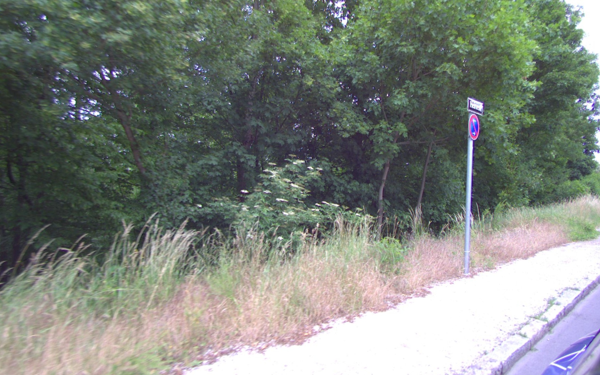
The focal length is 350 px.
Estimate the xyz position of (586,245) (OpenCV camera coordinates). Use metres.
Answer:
(7.57, 1.48, 9.56)

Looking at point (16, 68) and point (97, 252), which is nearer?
point (16, 68)

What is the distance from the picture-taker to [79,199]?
18.7 feet

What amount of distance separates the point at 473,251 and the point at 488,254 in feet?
3.09

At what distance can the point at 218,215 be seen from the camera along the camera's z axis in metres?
9.11

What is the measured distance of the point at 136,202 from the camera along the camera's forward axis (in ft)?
67.5

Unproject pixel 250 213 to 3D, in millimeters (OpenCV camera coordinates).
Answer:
(-1039, 509, 7136)

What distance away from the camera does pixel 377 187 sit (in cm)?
1186

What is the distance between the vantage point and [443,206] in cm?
1764

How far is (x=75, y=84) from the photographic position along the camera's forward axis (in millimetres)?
3873

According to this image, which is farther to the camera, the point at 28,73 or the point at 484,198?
the point at 484,198

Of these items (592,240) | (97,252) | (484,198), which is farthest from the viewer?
(484,198)

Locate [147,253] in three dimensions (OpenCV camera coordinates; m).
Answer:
(-5.08, 2.10, 11.24)

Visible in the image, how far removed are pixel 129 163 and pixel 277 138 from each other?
3.64 meters

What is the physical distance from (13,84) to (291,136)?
595 cm

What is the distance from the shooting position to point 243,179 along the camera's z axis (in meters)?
10.3

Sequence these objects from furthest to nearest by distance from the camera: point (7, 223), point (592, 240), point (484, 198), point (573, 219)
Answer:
point (484, 198)
point (573, 219)
point (592, 240)
point (7, 223)

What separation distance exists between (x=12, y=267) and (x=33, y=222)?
4296mm

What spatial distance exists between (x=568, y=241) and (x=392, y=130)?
5.99 metres

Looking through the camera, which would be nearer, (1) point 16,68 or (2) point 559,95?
(1) point 16,68

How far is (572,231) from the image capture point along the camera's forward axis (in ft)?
38.8

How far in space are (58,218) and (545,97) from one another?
20227 millimetres

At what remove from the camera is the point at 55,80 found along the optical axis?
3.81 m
